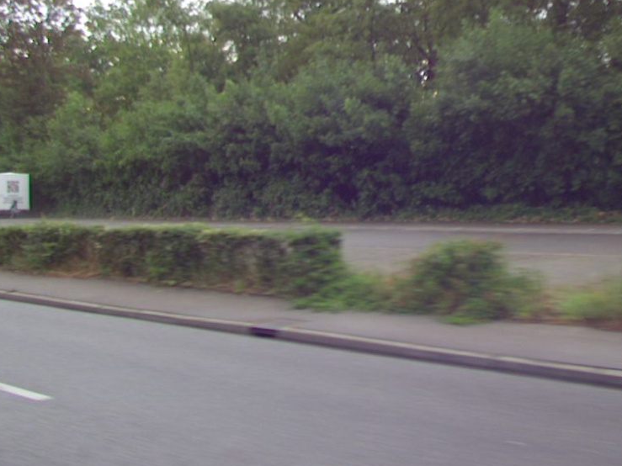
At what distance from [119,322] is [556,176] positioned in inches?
784

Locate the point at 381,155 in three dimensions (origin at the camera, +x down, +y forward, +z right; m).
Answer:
(-2.94, 32.27, 2.75)

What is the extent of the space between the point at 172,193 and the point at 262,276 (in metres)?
33.7

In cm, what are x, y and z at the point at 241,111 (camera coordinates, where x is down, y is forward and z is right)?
(-561, 4009, -321)

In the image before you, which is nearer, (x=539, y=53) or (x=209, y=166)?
(x=539, y=53)

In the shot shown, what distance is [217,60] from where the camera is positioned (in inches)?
2086

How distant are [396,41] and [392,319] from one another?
46.8m

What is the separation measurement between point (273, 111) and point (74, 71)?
1494 inches

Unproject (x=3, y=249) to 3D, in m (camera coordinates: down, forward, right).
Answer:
(0.32, 18.25, -6.41)

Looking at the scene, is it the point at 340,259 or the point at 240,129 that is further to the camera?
the point at 240,129

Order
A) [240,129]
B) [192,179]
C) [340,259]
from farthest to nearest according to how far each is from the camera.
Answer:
1. [192,179]
2. [240,129]
3. [340,259]

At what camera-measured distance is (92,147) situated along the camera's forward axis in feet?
166

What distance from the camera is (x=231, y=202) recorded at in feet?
129

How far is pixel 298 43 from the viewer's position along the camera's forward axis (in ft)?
173

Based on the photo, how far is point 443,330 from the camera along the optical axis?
886 cm

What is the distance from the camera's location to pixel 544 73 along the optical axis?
2675 centimetres

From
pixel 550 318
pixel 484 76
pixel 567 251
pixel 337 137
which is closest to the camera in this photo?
pixel 550 318

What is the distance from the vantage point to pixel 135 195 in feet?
156

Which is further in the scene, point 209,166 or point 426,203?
point 209,166

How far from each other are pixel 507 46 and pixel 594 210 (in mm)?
6058

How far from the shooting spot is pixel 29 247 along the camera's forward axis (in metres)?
17.5

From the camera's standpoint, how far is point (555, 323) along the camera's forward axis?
8.57 meters

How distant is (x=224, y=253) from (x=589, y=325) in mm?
6350
